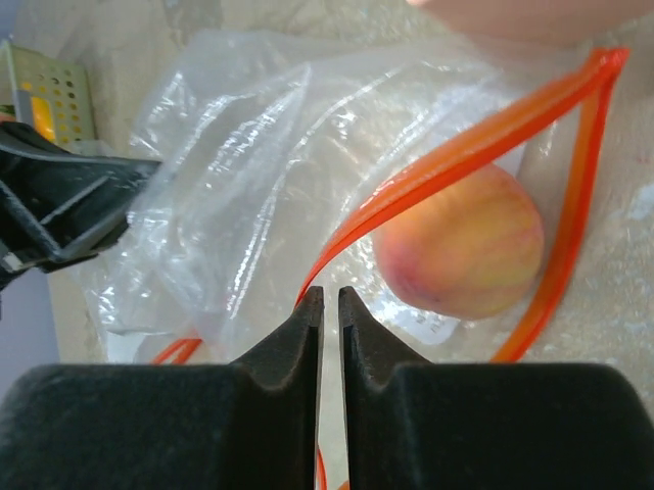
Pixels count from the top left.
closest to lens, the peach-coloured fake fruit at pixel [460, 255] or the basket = The peach-coloured fake fruit.
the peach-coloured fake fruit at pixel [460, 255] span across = 3 inches.
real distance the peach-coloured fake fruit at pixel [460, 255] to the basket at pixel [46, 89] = 21 inches.
